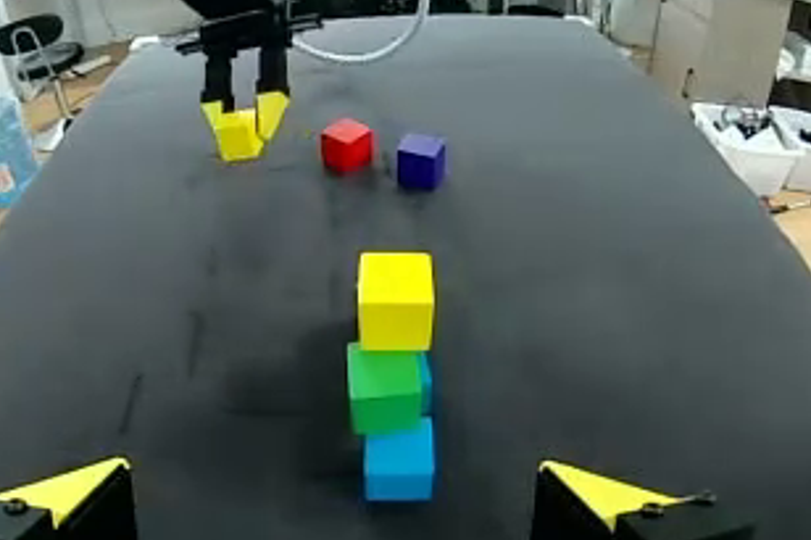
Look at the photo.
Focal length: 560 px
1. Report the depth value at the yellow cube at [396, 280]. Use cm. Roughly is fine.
23 centimeters
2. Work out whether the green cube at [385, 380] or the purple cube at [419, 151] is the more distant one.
the purple cube
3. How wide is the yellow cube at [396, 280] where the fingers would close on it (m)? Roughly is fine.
0.03 meters
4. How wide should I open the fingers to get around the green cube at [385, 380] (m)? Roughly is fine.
0.03 meters
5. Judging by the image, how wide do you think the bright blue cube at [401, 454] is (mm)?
30 millimeters
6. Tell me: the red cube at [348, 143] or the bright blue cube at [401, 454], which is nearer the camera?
the bright blue cube
